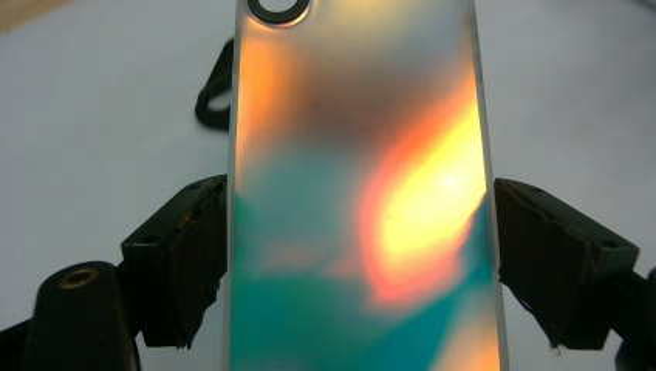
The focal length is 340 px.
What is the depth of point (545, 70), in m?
0.237
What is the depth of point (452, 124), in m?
0.091
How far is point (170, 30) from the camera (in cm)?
26.3
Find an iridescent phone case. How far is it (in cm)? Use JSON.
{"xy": [362, 291], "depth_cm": 8.4}
